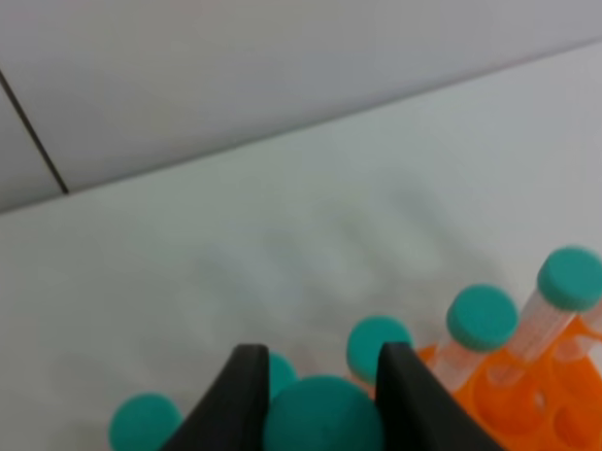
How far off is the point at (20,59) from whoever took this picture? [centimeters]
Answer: 29.9 cm
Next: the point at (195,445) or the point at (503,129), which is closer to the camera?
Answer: the point at (195,445)
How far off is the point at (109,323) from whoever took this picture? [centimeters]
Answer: 31.7 cm
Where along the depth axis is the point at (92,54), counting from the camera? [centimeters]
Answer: 30.7 cm
